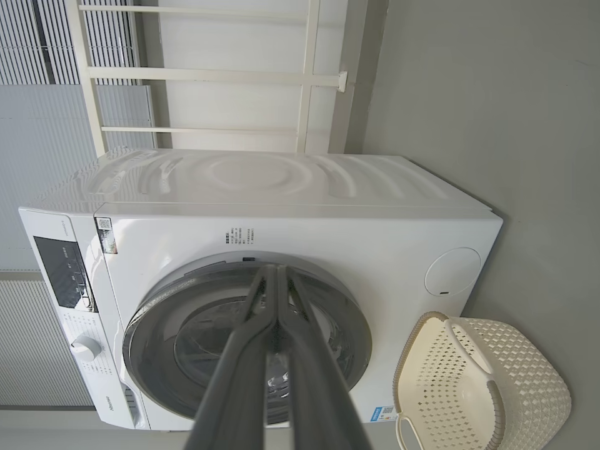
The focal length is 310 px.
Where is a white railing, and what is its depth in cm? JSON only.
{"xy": [91, 72], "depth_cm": 100.5}
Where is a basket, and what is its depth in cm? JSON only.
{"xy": [500, 405], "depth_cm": 35.8}
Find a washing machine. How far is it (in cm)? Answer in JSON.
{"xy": [158, 230], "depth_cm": 47.0}
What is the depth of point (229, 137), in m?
1.203
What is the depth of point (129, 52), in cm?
110.1
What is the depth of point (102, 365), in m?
0.625
